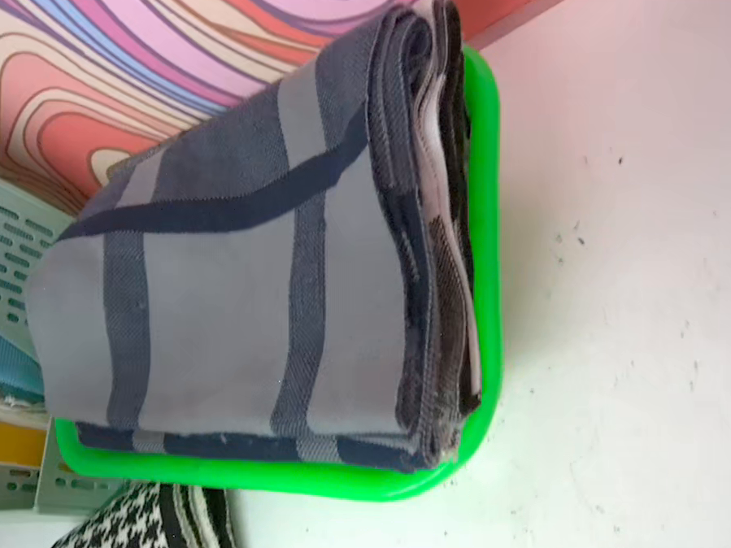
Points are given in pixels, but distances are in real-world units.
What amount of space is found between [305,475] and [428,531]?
104mm

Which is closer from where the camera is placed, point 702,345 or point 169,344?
point 702,345

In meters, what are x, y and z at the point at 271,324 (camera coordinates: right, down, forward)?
(-0.056, 0.028, 0.315)

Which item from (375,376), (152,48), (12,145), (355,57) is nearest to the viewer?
(375,376)

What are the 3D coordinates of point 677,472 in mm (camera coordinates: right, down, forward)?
(168, 102, 298)

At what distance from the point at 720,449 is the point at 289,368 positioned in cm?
23.2

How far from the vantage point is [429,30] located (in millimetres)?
296

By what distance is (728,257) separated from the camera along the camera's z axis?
329mm

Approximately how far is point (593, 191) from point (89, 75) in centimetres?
42.8

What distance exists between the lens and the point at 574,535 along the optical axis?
1.012 ft

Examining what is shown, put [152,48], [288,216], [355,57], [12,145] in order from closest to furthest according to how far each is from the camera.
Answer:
1. [355,57]
2. [288,216]
3. [152,48]
4. [12,145]

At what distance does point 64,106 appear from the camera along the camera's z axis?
513 mm

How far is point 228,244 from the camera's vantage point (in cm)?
35.6

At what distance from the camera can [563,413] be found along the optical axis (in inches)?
13.28

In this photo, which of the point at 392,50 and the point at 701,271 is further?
the point at 701,271

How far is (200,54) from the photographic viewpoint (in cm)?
49.0

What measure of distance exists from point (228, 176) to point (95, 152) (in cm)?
27.4

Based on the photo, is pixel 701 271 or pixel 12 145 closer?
pixel 701 271

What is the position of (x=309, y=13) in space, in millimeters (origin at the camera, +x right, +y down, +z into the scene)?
(-49, -199, 475)

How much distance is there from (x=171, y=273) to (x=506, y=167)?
25.6 cm

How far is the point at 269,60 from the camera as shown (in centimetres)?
50.2

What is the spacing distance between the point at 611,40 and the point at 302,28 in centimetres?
24.2

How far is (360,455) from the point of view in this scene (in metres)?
0.278
